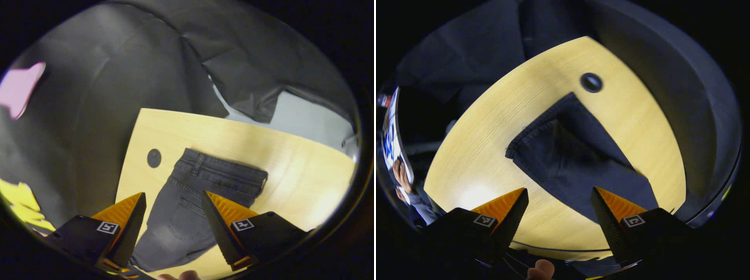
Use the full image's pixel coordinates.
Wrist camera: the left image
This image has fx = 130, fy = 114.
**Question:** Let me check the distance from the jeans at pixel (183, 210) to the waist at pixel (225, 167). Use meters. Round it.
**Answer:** 0.14 meters

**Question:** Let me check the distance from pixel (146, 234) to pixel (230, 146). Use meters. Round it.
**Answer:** 0.39 meters

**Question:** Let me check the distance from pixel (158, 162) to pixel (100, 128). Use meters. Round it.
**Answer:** 0.21 meters

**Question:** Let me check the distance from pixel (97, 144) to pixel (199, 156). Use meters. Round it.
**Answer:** 0.30 meters

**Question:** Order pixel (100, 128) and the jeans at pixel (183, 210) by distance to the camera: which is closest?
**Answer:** the jeans at pixel (183, 210)

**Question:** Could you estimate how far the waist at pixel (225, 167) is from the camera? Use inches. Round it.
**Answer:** 8 inches

